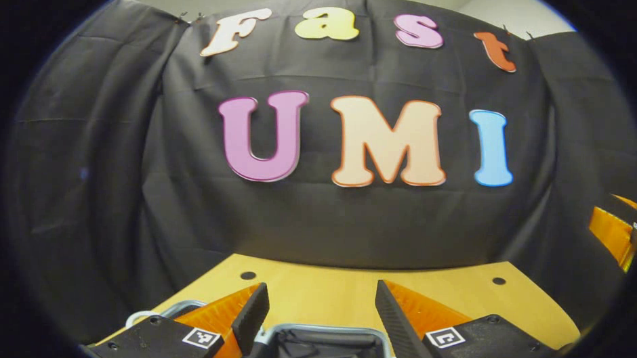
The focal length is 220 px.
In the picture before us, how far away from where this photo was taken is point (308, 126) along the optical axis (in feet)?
2.054

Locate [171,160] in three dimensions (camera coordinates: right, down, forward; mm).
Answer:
(-571, -95, 705)

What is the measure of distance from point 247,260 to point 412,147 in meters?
0.689

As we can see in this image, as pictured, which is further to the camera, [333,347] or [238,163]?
[238,163]

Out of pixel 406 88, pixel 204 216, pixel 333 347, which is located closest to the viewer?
pixel 333 347

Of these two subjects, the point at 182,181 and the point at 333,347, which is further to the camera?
the point at 182,181

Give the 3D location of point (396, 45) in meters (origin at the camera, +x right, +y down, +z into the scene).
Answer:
(0.259, -0.527, 0.577)

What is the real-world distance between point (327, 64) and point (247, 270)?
2.611 ft

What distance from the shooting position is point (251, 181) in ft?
2.205

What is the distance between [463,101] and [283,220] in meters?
0.758

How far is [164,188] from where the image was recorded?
701 millimetres

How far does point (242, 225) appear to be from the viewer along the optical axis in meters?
0.705

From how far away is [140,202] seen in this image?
0.667 m

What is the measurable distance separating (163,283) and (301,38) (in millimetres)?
1246

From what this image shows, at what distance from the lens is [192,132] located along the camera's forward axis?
68.4 cm

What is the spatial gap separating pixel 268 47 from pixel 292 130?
391 mm

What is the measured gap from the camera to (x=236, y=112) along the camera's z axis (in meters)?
0.650

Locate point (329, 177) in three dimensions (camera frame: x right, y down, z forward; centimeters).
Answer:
(3.1, -0.5, 63.6)

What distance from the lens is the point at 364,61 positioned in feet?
1.955

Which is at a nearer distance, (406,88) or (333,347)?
(333,347)

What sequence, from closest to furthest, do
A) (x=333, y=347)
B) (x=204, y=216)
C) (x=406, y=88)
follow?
(x=333, y=347) < (x=406, y=88) < (x=204, y=216)

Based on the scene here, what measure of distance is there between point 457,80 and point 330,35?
472 millimetres

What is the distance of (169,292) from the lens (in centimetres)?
67.5
